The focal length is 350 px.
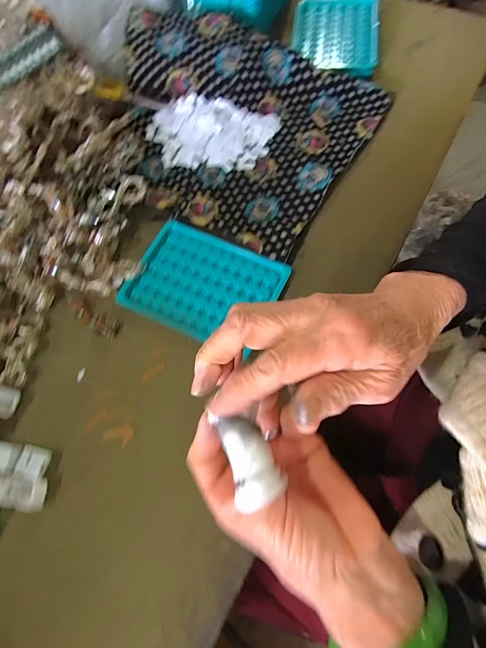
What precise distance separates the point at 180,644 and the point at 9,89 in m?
0.493

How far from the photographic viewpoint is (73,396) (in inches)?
11.37

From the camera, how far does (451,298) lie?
0.217 meters

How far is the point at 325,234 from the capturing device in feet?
1.060

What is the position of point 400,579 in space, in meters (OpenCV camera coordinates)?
(0.084, 0.136, 0.186)

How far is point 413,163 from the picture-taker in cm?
35.8

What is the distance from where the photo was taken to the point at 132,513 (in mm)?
254

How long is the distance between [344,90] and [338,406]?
366 millimetres

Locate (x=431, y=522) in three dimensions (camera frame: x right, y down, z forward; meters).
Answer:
(0.134, 0.140, 0.247)

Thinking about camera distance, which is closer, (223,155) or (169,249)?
(169,249)

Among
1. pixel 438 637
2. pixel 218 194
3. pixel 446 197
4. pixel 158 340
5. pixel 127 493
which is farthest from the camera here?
pixel 446 197

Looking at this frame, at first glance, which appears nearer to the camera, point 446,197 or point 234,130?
point 234,130

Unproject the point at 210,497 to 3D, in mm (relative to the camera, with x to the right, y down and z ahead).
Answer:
(-20, 107, 215)

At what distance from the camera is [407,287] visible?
227 mm

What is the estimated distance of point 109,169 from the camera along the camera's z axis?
0.355 m

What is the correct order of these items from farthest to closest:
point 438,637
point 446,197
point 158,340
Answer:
1. point 446,197
2. point 158,340
3. point 438,637

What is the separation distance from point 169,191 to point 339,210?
0.556 feet

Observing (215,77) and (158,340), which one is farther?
(215,77)

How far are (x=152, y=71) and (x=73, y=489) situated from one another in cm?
41.5

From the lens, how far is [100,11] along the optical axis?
40.9 cm

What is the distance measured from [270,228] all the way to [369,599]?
27.9 centimetres

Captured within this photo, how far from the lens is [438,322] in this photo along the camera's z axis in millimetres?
216

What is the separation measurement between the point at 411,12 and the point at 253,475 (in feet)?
1.900
